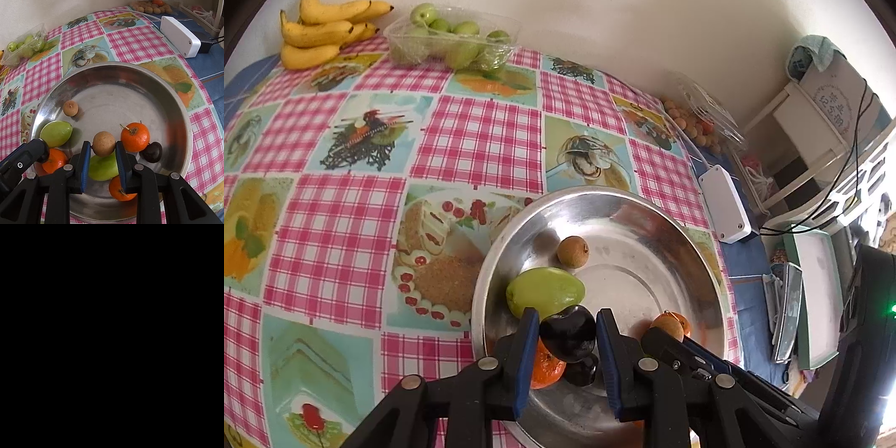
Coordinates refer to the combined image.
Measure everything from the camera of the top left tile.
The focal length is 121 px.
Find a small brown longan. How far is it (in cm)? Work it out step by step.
Pixel: (103, 144)
Edge pixels: (101, 157), (105, 131)
Apparent size = √((105 - 101)² + (157 - 131)²) = 26 px
True size ≈ 2.6 cm
Depth = focal length × true size / apparent size = 121 × 2.6 / 26 = 12.1 cm
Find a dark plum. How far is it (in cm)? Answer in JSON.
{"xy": [152, 152], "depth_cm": 13.4}
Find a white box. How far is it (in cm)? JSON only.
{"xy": [179, 35], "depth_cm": 16.9}
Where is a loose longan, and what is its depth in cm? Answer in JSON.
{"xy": [70, 108], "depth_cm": 18.2}
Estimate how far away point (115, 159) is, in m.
0.131
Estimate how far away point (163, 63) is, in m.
0.193
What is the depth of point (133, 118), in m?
0.173
